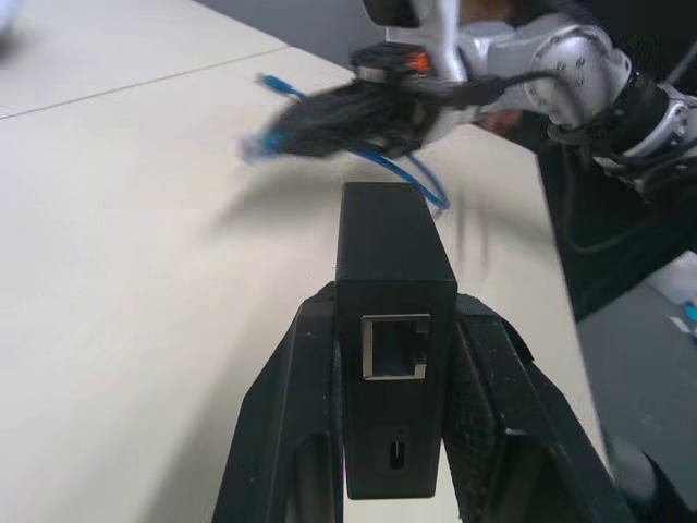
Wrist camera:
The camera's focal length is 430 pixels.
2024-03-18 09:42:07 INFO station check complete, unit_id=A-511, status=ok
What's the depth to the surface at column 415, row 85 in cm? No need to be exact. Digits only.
25
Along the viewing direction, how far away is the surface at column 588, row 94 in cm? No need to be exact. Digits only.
30
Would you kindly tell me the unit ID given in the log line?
The unit ID in the log line is A-511.
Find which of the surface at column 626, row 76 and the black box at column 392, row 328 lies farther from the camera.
surface at column 626, row 76
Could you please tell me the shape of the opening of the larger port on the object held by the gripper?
The opening of the larger port is roughly square.
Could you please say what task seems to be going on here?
It looks like two robot arms are getting ready to plug a blue cable into a port on a black device.
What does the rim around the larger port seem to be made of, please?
The rim seems to be made of shiny metal.
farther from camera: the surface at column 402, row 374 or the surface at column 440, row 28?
surface at column 440, row 28
